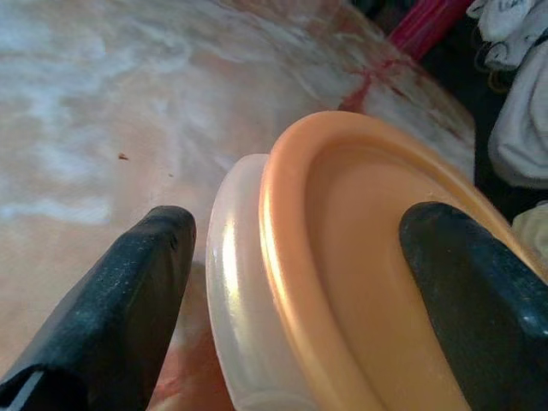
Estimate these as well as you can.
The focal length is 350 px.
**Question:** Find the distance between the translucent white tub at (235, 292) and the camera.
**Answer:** Around 7.3 centimetres

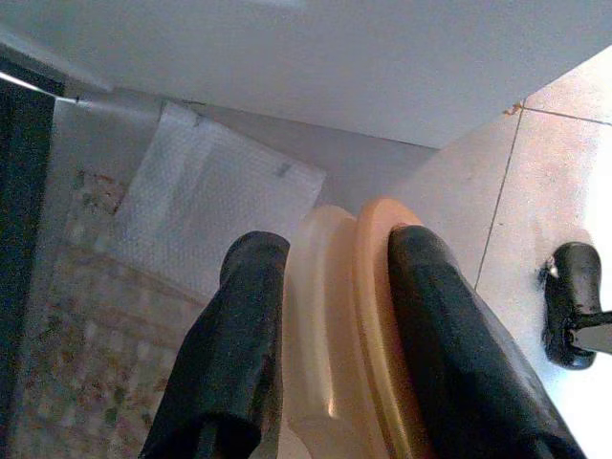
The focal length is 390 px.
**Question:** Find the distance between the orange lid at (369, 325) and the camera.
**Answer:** Around 6.8 centimetres

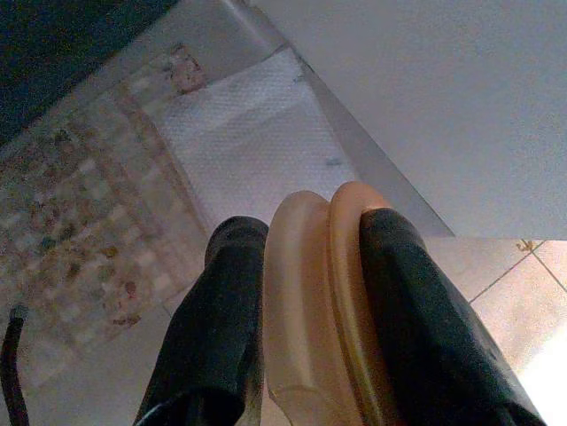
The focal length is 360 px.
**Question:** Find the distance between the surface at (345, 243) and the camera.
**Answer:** Around 7.7 centimetres

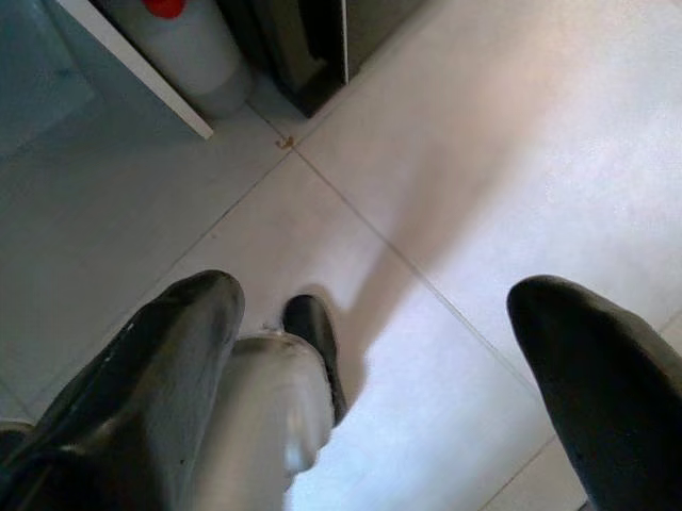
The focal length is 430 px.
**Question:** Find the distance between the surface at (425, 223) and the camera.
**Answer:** Around 63.8 centimetres

